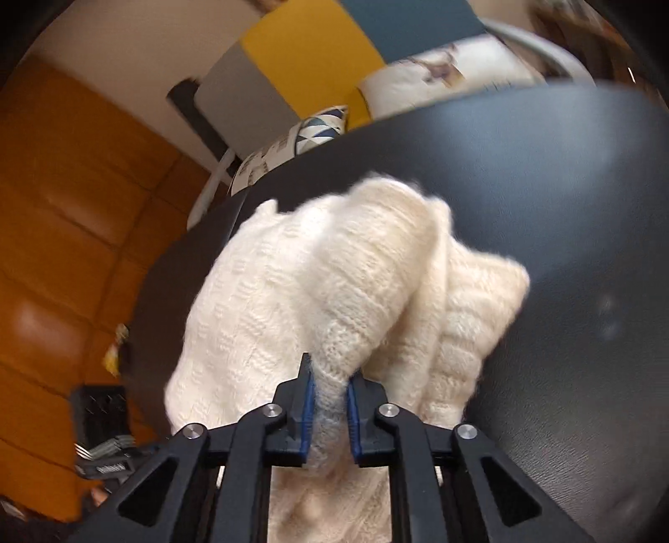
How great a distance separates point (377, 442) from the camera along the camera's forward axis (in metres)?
0.07

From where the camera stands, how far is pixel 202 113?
855mm

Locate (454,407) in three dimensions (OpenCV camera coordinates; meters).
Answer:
(0.067, 0.063, 0.116)

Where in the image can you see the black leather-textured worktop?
(564, 208)

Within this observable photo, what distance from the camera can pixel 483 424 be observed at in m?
0.12

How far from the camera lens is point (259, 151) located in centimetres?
82.9

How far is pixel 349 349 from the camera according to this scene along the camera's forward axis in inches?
3.97

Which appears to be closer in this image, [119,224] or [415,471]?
[415,471]

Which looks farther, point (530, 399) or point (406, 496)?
point (530, 399)

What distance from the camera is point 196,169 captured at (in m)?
1.35

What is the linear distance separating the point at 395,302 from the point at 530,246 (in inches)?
4.82

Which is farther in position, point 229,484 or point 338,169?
point 338,169

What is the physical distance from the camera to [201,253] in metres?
0.52

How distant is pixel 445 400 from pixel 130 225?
1493mm

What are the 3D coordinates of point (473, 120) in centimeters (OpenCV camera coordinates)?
(16.3, -19.2, 21.1)

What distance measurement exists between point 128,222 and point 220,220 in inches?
38.13

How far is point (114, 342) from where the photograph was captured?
0.92 m

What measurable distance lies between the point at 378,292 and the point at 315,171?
1.015 feet

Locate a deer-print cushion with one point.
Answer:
(443,75)

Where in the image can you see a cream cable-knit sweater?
[334,301]
